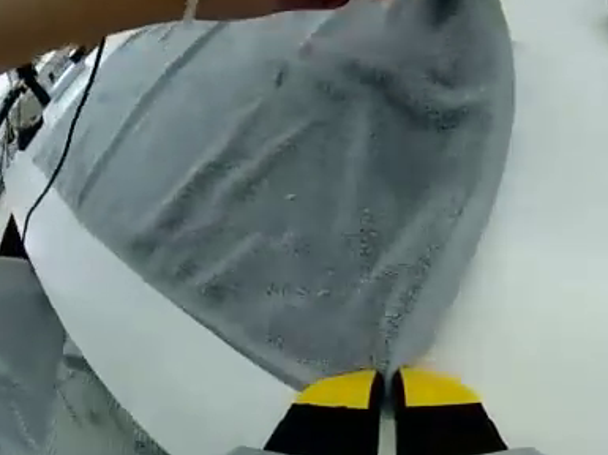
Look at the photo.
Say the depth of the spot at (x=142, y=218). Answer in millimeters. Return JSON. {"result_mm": 244}
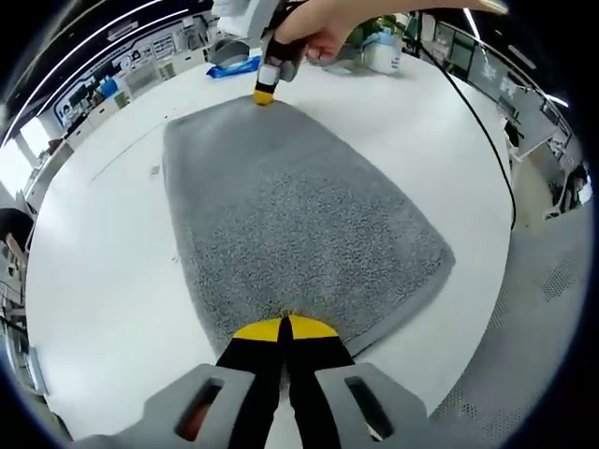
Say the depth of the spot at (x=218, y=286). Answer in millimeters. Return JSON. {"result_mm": 123}
